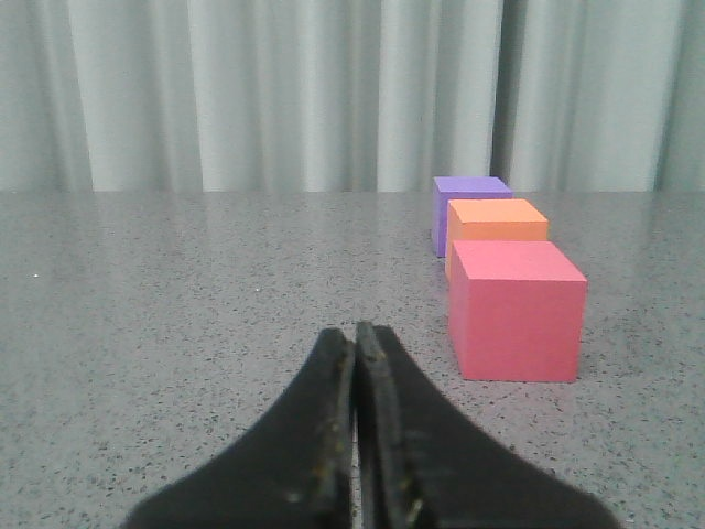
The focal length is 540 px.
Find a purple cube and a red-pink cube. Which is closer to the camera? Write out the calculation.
Purple cube: pixel (448, 187), depth ~ 46.7 cm
Red-pink cube: pixel (518, 291), depth ~ 27.5 cm
Depths: 27.5 < 46.7
Closer: red-pink cube
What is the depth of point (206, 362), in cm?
31.3
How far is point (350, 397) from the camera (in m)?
0.102
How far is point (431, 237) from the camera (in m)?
0.526
